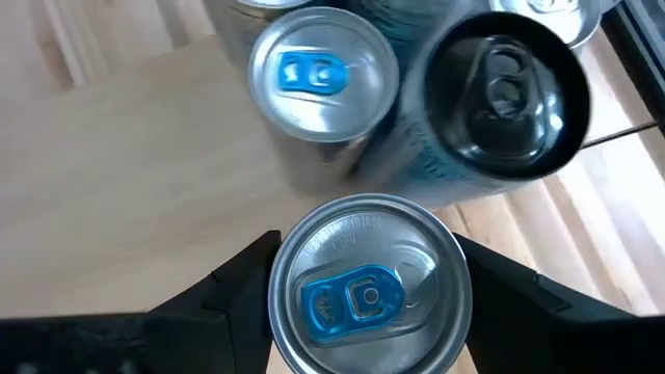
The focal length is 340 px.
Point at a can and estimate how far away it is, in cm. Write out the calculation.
Pixel: (324, 73)
Endpoints: (266, 120), (396, 65)
Size in the image = √((396 − 266)² + (120 − 65)²) = 141 px
True size ≈ 5.0 cm
Depth = focal length × true size / size in the image = 340 × 5.0 / 141 = 12.1 cm
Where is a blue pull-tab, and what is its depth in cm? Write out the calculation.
Pixel: (354, 300)
Endpoints: (305, 314), (402, 288)
Size in the image = √((402 − 305)² + (314 − 288)²) = 100 px
True size ≈ 2.4 cm
Depth = focal length × true size / size in the image = 340 × 2.4 / 100 = 8.2 cm
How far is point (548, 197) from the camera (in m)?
0.317
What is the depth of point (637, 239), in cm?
31.9
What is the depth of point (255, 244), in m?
0.091
